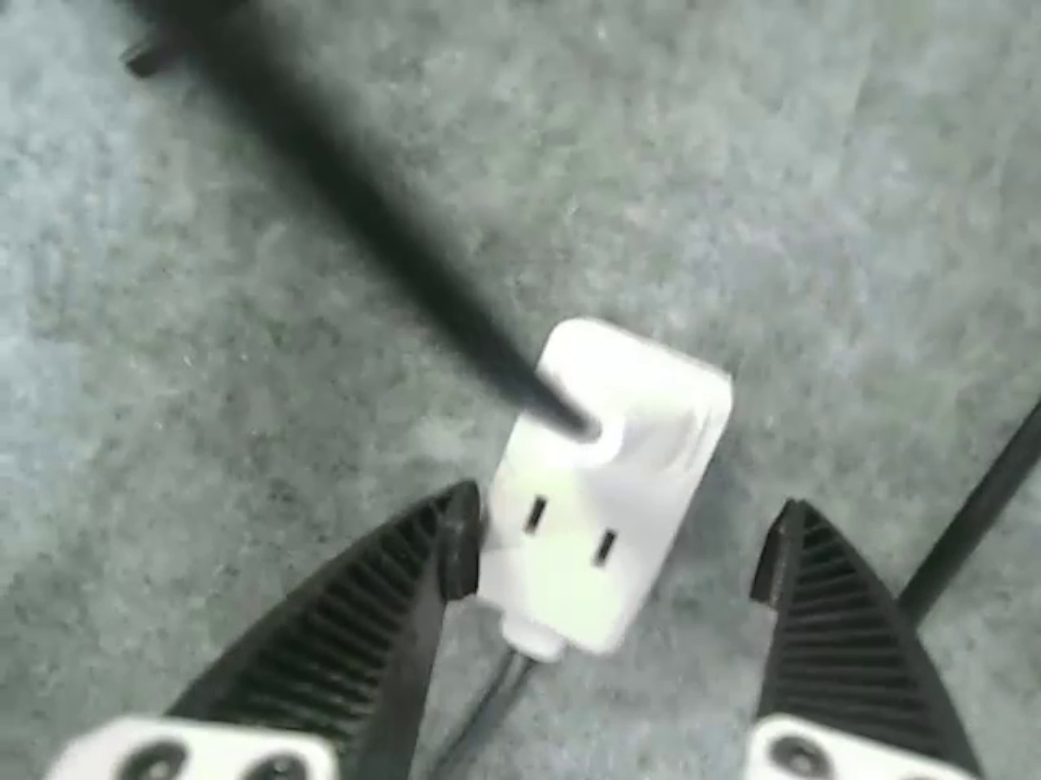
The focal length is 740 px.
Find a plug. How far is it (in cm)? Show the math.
Position in the image: (583, 512)
Endpoints: (524, 651), (653, 344)
Span in the image = √((653 - 524)² + (651 - 344)²) = 333 px
True span ≈ 5.8 cm
Depth = focal length × true span / span in the image = 740 × 5.8 / 333 = 12.9 cm
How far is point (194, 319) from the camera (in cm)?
14.3
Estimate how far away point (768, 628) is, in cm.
14.5
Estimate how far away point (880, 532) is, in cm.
14.1
